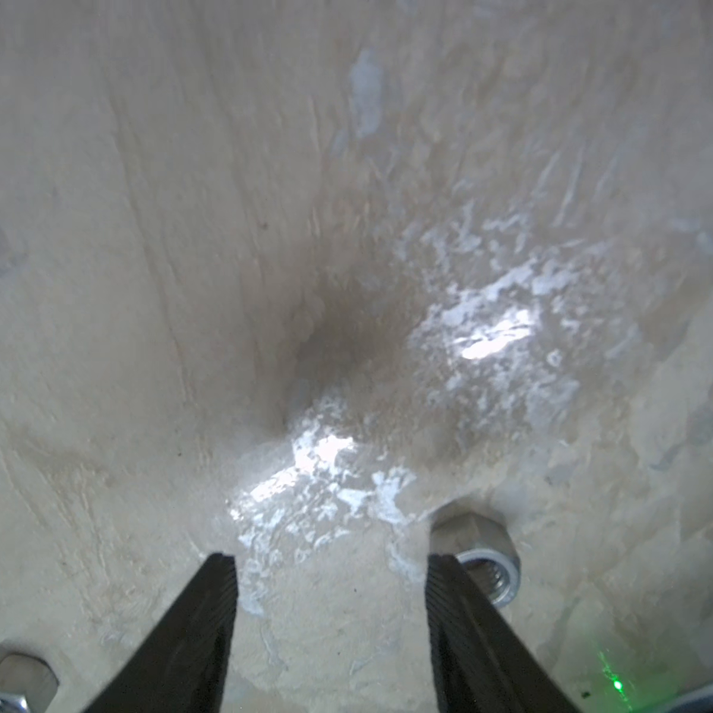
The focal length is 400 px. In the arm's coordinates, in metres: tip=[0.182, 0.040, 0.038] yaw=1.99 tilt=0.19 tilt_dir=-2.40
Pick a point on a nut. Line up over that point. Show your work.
Nut: pixel (19, 687)
Spot straight below the gripper: (339, 498)
Gap right in the image ≈ -0.122 m
Gap up in the image ≈ -0.082 m
Image right, in the arm's axes = (cos(yaw), sin(yaw)) = (cos(1.99), sin(1.99)) = (-0.407, 0.913)
Image up, in the arm's axes = (-sin(yaw), cos(yaw)) = (-0.913, -0.407)
Move = gap right · image right + gap up · image up = -0.122 · (-0.407, 0.913) + (-0.082) · (-0.913, -0.407) = (0.125, -0.078) m
New position = tip + move = (0.182, 0.040) + (0.125, -0.078) = (0.307, -0.038) m
Distance to move = √(0.125² + (-0.078)²) = 0.147 m
Lined up already (within 0.02 m)? 0.147 ≥ 0.02, so no
